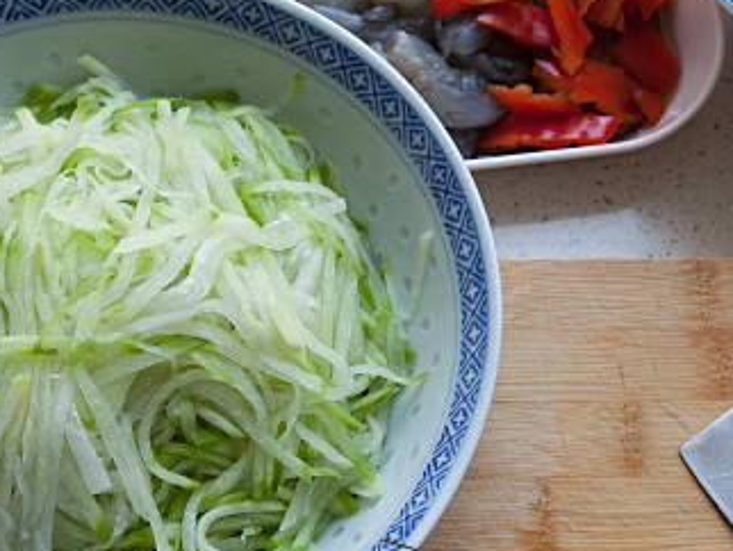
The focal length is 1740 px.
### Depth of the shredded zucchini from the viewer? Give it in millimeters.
506mm.

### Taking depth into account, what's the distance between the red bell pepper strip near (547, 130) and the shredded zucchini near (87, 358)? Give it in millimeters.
201mm.

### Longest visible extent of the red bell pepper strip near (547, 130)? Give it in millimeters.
49mm.

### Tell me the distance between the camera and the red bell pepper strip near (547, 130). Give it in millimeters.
616mm.

